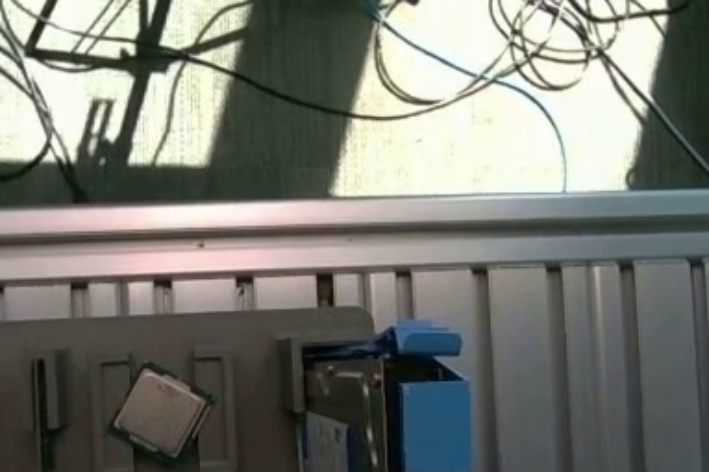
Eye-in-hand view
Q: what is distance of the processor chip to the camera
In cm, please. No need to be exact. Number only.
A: 33
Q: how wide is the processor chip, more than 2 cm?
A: Yes
